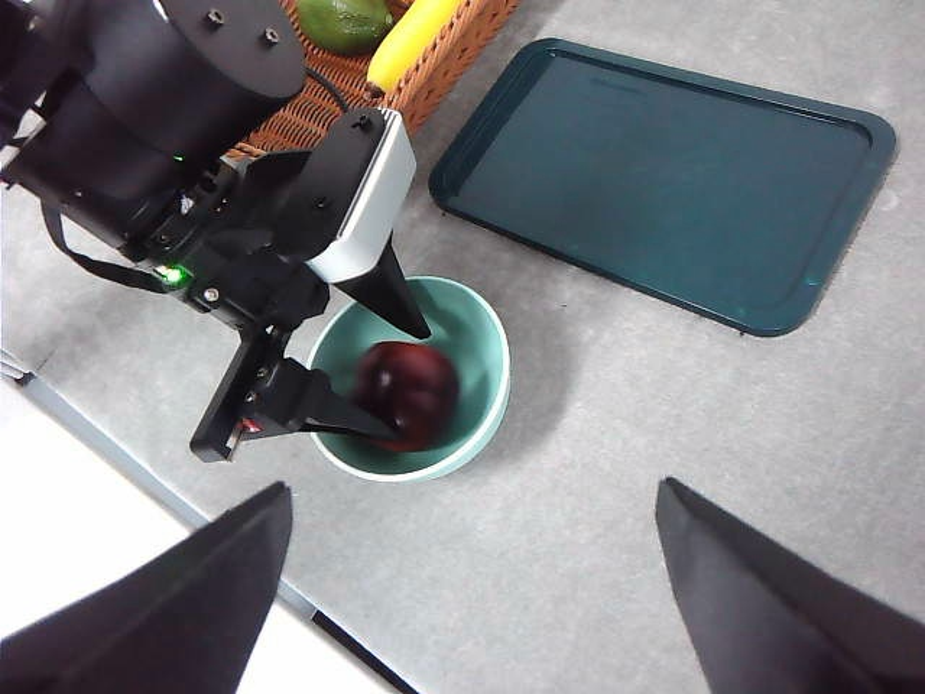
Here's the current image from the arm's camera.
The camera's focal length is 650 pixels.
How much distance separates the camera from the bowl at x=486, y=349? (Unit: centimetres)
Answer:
The z-distance from the camera to the bowl at x=486, y=349 is 36.7 centimetres.
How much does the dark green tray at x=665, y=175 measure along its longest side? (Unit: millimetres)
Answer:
From one end to the other, the dark green tray at x=665, y=175 is roughly 268 millimetres.
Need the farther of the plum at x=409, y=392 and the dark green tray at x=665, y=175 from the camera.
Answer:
Of the plum at x=409, y=392 and the dark green tray at x=665, y=175, the one sitting further away is the dark green tray.
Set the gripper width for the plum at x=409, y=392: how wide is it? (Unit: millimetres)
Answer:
The plum at x=409, y=392 has a width of 59 millimetres.
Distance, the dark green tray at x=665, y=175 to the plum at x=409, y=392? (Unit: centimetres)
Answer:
Measured point to point, the dark green tray at x=665, y=175 and the plum at x=409, y=392 are 22.1 centimetres apart.
